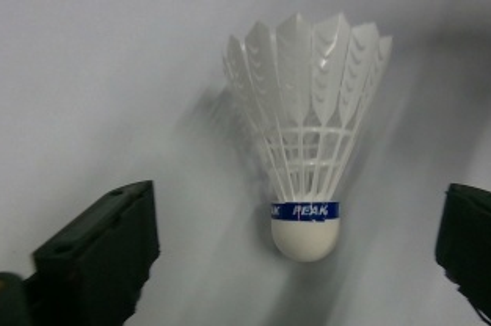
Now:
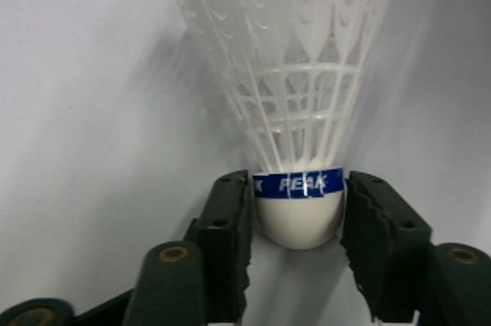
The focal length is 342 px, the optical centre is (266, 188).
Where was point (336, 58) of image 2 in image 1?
[339, 125]
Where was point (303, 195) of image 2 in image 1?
[309, 219]
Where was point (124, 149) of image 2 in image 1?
[170, 177]
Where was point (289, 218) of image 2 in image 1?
[299, 235]
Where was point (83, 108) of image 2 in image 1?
[140, 144]
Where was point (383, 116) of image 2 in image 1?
[372, 165]
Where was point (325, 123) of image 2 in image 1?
[328, 168]
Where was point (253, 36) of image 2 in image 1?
[283, 105]
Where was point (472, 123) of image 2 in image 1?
[441, 174]
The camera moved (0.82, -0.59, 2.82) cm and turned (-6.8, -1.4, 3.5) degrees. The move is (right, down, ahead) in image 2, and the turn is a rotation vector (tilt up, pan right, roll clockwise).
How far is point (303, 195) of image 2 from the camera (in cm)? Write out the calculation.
In image 1: (309, 219)
Lens distortion: small
With the camera's turn undone = (309, 219) rotated by (6.8, 1.4, -3.5) degrees = (318, 175)
Parallax in y = 175 - 195 = -20 px
Pixels from centre = 175 - 188 = -13 px
Depth = (focal length * move down - pixels from centre * move ahead) / parallax = (342 * (-0.59) - (-13) * 2.82) / (-20) = (-201.78 - (-36.66)) / (-20) = -165.12 / (-20) = 8.3 cm
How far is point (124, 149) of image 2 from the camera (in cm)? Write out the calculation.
In image 1: (170, 177)
Lens distortion: small
With the camera's turn undone = (170, 177) rotated by (6.8, 1.4, -3.5) degrees = (176, 142)
Parallax in x = 176 - 124 = 52 px
Pixels from centre = 176 - 266 = -90 px
Depth = (focal length * move right - pixels from centre * move ahead) / parallax = (342 * 0.82 - (-90) * 2.82) / 52 = (280.44 - (-253.8)) / 52 = 534.24 / 52 = 10.3 cm
